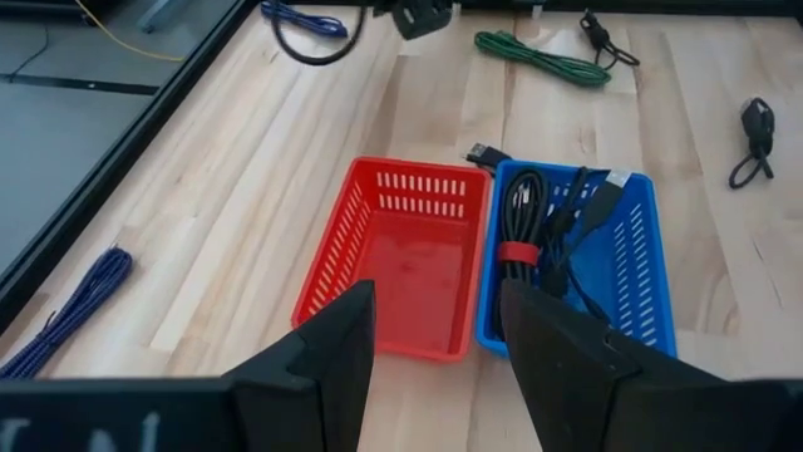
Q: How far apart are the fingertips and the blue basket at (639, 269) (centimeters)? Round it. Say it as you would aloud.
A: twenty-three centimetres
